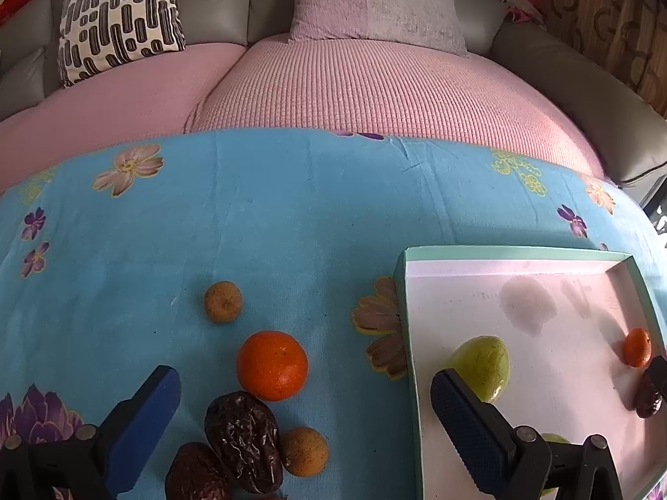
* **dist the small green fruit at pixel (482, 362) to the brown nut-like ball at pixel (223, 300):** 15.3 cm
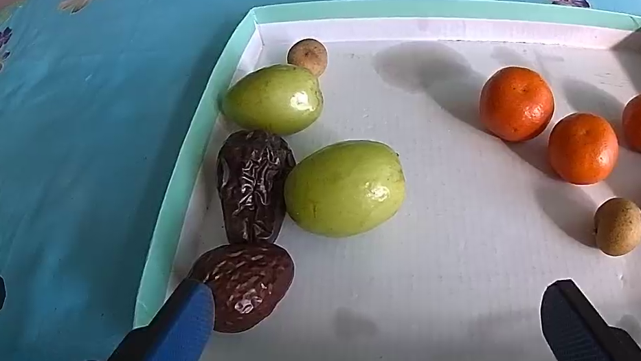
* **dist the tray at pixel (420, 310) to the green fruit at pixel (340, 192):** 6.0 cm
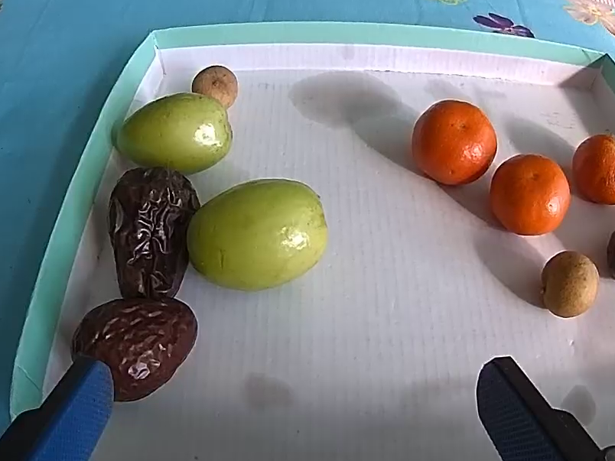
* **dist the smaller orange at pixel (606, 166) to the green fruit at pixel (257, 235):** 16.8 cm
